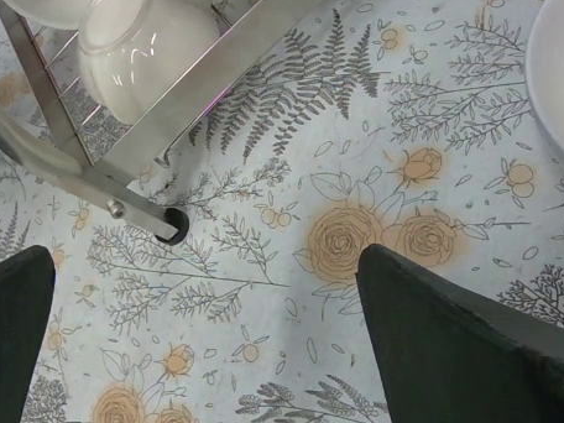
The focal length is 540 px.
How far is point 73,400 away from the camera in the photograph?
1.089 feet

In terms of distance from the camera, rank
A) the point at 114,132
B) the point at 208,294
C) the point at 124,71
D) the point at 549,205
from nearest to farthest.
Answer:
the point at 549,205 → the point at 124,71 → the point at 208,294 → the point at 114,132

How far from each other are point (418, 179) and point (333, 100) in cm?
7.1

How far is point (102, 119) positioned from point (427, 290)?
0.343 metres

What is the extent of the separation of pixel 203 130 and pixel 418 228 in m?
0.154

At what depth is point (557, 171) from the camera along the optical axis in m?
0.259

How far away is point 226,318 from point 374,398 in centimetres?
9.0

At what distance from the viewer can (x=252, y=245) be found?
0.311 m

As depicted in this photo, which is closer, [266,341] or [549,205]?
[549,205]

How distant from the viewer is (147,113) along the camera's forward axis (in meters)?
0.270

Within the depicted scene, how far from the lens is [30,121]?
0.438 metres

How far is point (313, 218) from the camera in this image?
30.1 cm

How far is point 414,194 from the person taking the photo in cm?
28.2

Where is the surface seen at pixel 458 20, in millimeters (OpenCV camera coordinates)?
(94, -104, 300)

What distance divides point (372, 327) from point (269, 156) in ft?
0.639

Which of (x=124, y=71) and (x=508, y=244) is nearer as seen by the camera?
(x=508, y=244)

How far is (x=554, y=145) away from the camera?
20.0 centimetres

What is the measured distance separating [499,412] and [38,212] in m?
0.385

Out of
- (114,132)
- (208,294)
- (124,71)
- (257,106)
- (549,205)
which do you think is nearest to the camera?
(549,205)

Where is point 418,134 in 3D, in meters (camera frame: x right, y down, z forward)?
(0.070, -0.041, 0.291)

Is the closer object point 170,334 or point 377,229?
point 377,229

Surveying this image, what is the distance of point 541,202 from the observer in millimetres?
258

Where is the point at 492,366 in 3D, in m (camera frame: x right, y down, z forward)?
(0.031, 0.023, 0.085)
